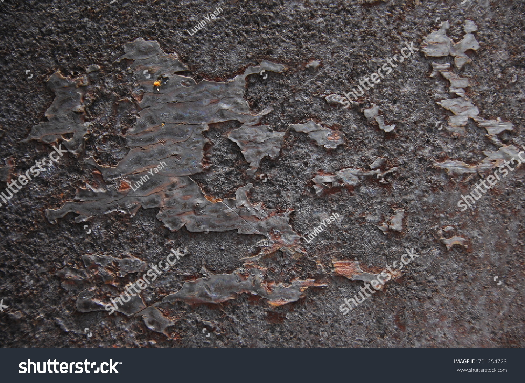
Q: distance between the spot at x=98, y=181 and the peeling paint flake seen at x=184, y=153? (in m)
0.062 meters
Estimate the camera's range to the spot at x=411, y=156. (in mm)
241 millimeters
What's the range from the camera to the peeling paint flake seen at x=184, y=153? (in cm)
23.9 centimeters
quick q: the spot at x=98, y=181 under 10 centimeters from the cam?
no
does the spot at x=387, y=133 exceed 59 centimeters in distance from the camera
no
